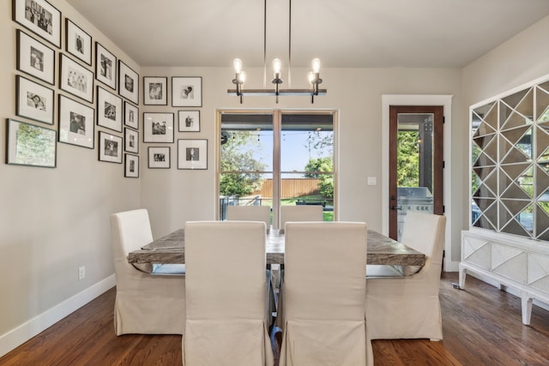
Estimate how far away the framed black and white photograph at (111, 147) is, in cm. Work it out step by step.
Edge pixels: (110, 134), (110, 162)
True size ≈ 30.4 cm
Size in pixels = 162 − 134 = 28 px
Focal length ≈ 280 px
Distance = focal length × true size / size in pixels = 280 × 30.4 / 28 = 304.0 cm
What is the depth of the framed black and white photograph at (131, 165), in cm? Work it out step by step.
Edge pixels: (131, 154), (131, 177)
True size ≈ 29.2 cm
Size in pixels = 177 − 154 = 23 px
Distance = focal length × true size / size in pixels = 280 × 29.2 / 23 = 355.5 cm
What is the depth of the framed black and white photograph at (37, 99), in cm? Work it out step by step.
Edge pixels: (16, 75), (52, 124)
True size ≈ 45.0 cm
Size in pixels = √((52 − 16)² + (124 − 75)²) = 61 px
Distance = focal length × true size / size in pixels = 280 × 45.0 / 61 = 206.6 cm
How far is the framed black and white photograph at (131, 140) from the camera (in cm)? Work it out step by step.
Edge pixels: (131, 128), (131, 152)
True size ≈ 29.4 cm
Size in pixels = 152 − 128 = 24 px
Distance = focal length × true size / size in pixels = 280 × 29.4 / 24 = 343.0 cm
